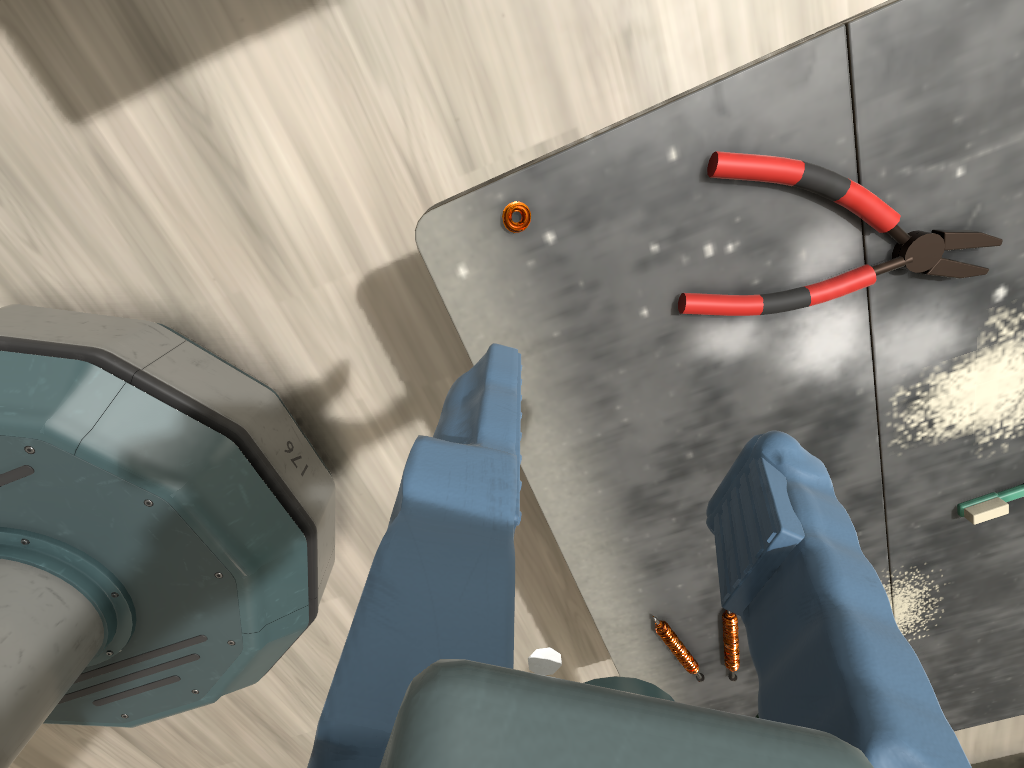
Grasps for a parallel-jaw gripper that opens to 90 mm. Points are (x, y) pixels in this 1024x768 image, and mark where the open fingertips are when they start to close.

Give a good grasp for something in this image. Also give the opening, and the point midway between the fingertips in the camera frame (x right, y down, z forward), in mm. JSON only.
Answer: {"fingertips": [[801, 316], [863, 171]], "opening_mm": 83, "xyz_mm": [183, -78, 286]}

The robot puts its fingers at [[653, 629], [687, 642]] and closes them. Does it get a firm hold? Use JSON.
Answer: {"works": false, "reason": "too_narrow"}

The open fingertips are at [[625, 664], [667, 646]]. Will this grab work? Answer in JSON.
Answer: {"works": false, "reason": "finger_hits_object"}

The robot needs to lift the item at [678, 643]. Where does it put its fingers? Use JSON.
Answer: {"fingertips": [[657, 648], [691, 633]]}

